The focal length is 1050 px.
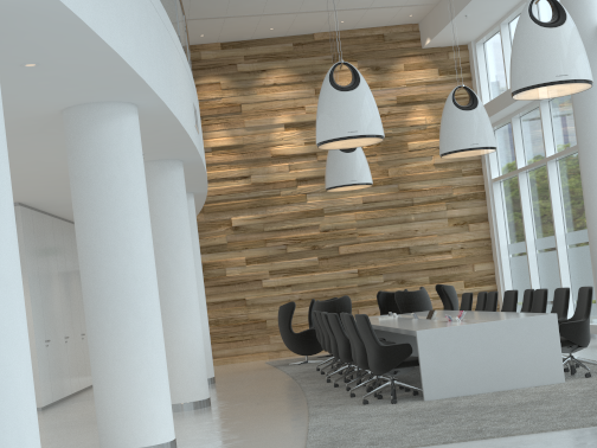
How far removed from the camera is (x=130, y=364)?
907 centimetres

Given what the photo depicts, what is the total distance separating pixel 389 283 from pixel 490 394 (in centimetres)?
1152

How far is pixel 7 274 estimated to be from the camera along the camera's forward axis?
18.1 ft

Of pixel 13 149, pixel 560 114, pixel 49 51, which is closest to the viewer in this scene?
pixel 49 51

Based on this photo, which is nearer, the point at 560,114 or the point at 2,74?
the point at 2,74

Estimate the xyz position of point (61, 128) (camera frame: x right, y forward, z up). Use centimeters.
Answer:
(-227, 1028, 91)

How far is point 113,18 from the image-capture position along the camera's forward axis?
25.0ft

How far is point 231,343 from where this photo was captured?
21878mm

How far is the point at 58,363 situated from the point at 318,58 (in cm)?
890

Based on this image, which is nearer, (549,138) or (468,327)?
(468,327)

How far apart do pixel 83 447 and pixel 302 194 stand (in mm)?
12227

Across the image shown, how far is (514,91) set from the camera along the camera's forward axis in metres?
11.1

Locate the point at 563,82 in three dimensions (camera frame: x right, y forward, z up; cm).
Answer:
(273, 1076, 146)

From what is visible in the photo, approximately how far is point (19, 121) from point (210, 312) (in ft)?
41.1

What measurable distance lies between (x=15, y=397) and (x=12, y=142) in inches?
227

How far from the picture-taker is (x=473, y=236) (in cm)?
2217

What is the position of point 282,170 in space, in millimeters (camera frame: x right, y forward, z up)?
(-326, 22125, 1122)

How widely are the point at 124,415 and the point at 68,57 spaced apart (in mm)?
3170

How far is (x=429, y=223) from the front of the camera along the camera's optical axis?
22171 mm

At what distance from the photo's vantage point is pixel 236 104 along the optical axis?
22216 mm

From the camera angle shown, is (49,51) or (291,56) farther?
(291,56)

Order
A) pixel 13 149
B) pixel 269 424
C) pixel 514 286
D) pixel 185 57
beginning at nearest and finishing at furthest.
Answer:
pixel 269 424 < pixel 13 149 < pixel 185 57 < pixel 514 286

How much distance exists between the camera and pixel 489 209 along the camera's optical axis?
2208 cm
